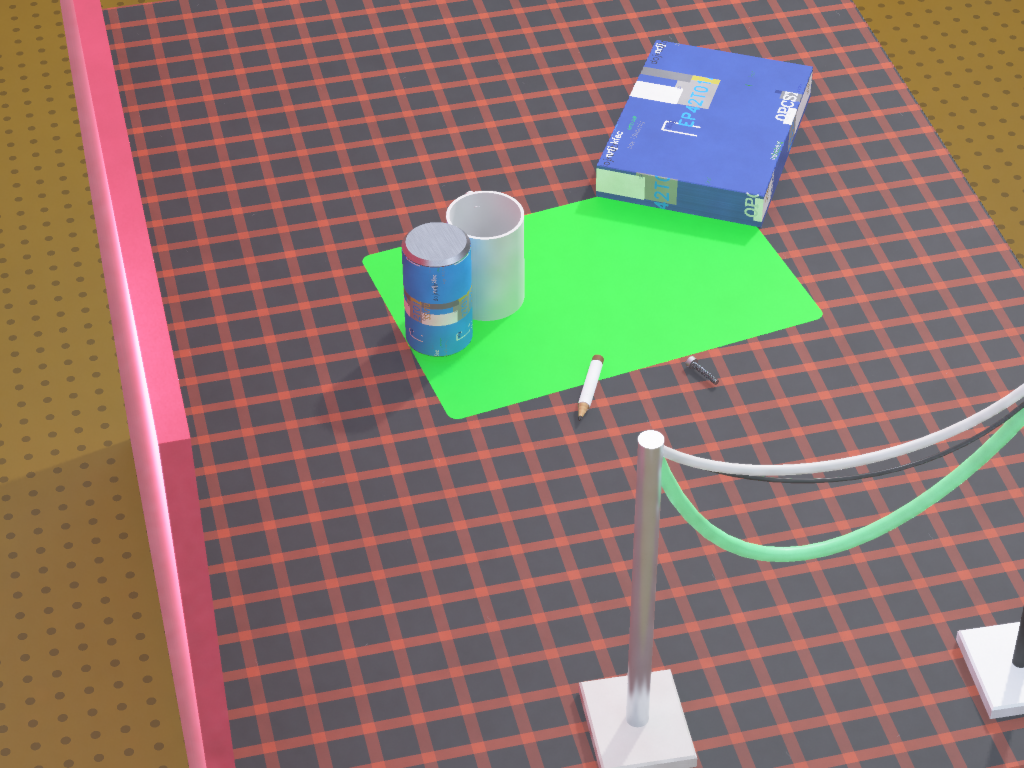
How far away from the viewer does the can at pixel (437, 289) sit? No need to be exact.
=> About 2.2 m from the camera.
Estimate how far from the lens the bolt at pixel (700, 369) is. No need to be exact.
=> The depth is 2.2 m.
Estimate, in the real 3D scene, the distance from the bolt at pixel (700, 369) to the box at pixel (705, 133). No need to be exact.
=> That's roughly 0.3 m.
